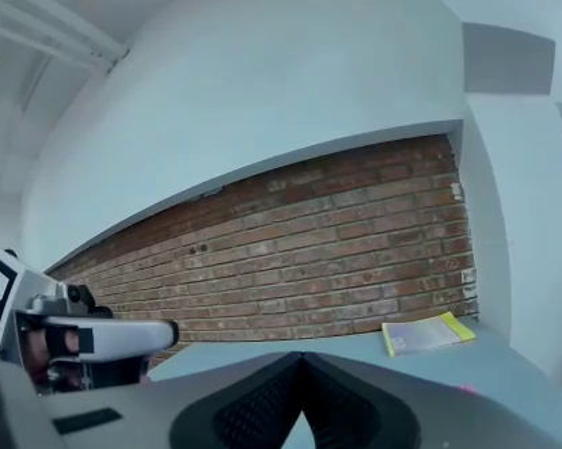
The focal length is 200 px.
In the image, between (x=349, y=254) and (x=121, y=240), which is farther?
(x=121, y=240)

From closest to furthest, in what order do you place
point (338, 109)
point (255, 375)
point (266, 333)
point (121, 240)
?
point (255, 375), point (338, 109), point (266, 333), point (121, 240)

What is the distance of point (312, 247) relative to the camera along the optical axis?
0.74m

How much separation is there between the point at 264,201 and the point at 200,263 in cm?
41.5

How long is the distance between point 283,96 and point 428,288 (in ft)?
2.77

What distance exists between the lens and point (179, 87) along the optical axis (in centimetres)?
87.7

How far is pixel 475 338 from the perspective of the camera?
369mm

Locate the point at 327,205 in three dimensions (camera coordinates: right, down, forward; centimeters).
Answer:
(16.9, -7.2, 73.7)

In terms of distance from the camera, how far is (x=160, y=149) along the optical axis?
2.853 ft

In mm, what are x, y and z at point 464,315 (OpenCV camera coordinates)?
(664, 313, 523)

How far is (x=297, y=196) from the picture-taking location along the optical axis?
30.63 inches

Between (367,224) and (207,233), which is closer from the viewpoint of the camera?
(367,224)

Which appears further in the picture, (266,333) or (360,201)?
(266,333)

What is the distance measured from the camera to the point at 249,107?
2.377ft

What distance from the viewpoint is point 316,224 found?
74.5cm

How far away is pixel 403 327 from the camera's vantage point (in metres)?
0.56

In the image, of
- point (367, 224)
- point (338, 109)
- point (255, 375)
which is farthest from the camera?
point (367, 224)

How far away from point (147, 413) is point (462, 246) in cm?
84.9

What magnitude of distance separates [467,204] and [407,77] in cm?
47.5

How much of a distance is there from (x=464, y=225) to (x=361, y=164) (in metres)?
0.43

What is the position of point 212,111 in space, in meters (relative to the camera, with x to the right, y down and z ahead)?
(-0.279, -0.455, 0.783)

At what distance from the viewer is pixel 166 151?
2.806 ft

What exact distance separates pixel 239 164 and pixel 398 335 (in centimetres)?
78.2
